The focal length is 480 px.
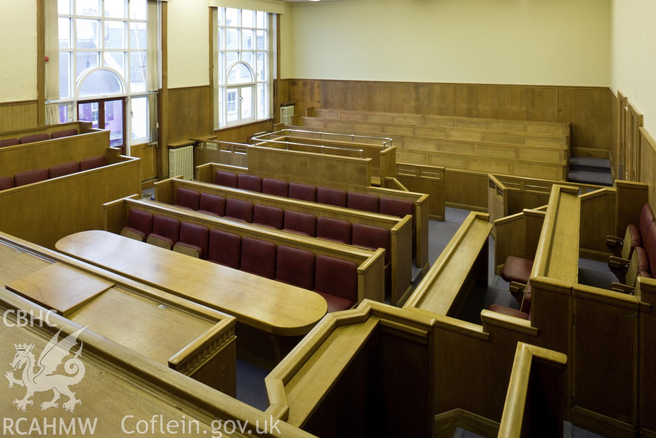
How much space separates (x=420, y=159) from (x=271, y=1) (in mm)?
4613

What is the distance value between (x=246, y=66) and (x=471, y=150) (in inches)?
182

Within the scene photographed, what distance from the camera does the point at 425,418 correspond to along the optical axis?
1.55m

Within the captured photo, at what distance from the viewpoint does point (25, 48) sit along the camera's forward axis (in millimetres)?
5470

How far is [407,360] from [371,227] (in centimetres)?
216

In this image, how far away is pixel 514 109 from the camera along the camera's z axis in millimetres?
8182

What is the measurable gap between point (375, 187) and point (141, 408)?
4458 millimetres

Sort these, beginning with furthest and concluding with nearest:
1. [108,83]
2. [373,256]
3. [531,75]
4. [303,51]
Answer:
[303,51] > [531,75] > [108,83] > [373,256]

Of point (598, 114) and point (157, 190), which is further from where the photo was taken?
point (598, 114)

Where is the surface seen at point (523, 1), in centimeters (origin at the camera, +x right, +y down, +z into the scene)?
(311, -346, 775)

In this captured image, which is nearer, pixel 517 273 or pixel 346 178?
pixel 517 273

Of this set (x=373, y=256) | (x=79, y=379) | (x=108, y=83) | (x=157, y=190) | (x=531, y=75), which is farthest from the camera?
(x=531, y=75)

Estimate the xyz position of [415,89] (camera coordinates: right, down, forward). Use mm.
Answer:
(1612, -2391, 8943)

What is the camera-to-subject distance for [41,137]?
5412 mm

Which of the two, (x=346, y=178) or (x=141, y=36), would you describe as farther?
(x=141, y=36)

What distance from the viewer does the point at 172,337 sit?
1.85 meters

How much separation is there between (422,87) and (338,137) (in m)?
2.23

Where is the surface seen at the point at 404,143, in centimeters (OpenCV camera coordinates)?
(118, -117, 746)

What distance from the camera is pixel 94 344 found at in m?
1.19

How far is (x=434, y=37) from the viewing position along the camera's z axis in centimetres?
857

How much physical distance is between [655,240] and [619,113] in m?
3.66

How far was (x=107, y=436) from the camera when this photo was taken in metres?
0.98

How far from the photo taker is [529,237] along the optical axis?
3.89 metres
